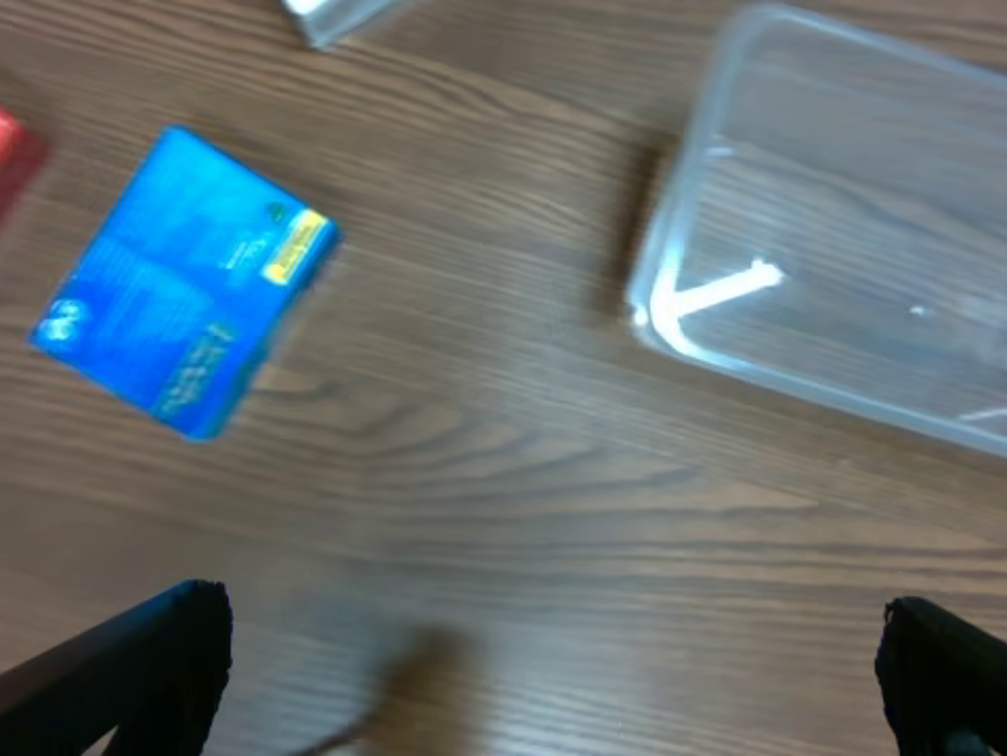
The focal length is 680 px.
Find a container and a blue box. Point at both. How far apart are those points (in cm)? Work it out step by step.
Container: pixel (915, 217), depth ≈ 35.0 cm
Blue box: pixel (210, 248), depth ≈ 29.0 cm
Gap in the image plane ≈ 33.5 cm
Depth gap = 35.0 − 29.0 = 6.0 cm
Total distance = √(gap in the image plane² + depth gap²) = √(33.5² + 6.0²) = 34.0 cm
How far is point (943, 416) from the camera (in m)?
0.351
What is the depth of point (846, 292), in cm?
34.6
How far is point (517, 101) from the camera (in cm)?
33.1
